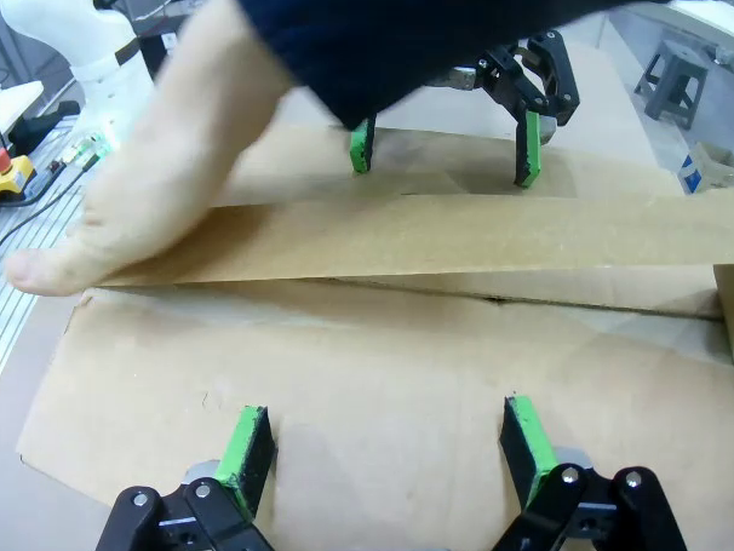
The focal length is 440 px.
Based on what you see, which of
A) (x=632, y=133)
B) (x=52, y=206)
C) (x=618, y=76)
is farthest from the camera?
(x=52, y=206)

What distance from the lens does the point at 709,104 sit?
1859 millimetres

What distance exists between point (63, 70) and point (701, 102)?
407.7 centimetres

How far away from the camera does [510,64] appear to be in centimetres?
22.4

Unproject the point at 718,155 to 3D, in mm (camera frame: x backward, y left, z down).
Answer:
(-1502, -1625, -568)

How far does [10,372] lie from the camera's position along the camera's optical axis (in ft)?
0.924

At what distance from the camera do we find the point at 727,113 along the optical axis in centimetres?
180.6

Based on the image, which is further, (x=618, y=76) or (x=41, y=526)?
(x=618, y=76)

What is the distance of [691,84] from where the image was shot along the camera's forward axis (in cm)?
169.0

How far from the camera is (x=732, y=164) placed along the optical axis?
146.6 centimetres

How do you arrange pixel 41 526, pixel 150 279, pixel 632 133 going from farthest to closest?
pixel 632 133, pixel 150 279, pixel 41 526

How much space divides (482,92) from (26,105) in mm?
853

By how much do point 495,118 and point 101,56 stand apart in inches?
20.38

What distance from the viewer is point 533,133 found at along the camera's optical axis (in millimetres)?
217

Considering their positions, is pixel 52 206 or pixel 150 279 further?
pixel 52 206

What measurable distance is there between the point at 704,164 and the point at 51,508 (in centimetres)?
222.7

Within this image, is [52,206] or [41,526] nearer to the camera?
[41,526]

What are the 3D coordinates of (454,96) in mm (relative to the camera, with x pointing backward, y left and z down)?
(-468, -100, -206)

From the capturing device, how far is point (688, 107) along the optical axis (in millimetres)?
1734

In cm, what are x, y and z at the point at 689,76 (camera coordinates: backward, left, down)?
(-156.4, -157.5, -98.5)

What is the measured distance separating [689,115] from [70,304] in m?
2.582

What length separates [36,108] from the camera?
2069mm

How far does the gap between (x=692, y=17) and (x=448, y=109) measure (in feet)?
3.431
